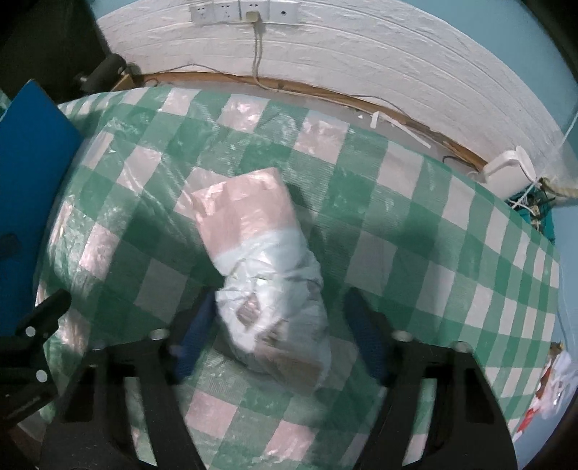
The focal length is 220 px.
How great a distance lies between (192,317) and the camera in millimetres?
83

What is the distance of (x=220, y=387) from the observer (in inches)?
4.53

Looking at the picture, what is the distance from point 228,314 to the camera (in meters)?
0.10

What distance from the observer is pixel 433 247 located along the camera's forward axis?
0.13 m

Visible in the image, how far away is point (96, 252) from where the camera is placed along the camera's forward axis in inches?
4.83

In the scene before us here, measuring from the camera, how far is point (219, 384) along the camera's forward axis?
0.379ft

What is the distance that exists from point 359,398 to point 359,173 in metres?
0.15

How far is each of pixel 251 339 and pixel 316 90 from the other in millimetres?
753

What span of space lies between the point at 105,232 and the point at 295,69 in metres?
0.70

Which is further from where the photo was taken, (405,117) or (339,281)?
(405,117)

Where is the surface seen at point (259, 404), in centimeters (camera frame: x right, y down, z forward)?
(-1.3, 11.1, 11.4)

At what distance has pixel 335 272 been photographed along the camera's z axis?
0.13 meters

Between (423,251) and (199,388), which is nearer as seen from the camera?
(199,388)

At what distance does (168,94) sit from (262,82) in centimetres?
64.2

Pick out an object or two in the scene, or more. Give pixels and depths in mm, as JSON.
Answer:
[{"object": "counter", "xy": [415, 231], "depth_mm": 135}]

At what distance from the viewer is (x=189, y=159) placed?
0.14m

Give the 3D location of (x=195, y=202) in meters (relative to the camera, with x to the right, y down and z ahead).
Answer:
(-0.046, -0.018, 0.116)

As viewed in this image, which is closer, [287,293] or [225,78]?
[287,293]
